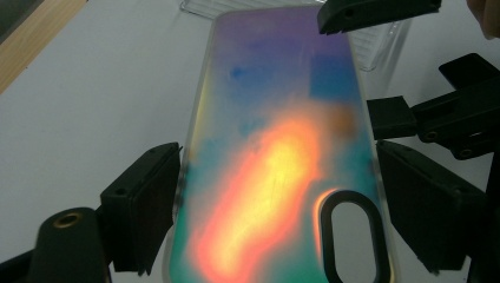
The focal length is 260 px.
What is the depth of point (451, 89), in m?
0.256
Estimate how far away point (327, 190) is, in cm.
7.9
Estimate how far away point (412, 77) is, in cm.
26.5
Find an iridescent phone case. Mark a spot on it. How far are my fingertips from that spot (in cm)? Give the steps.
Where the fingertips would meet: at (272, 158), depth ≈ 11.4 cm
Iridescent phone case: at (278, 157), depth ≈ 8.5 cm
Ahead = object depth - fingertip depth = 8.5 - 11.4 = -2.9 cm
Right of the fingertips ≈ 0.0 cm
Down from the fingertips ≈ -0.2 cm
Distance = √(ahead² + right² + down²) = √((-2.9)² + 0.0² + (-0.2)²) = 2.9 cm
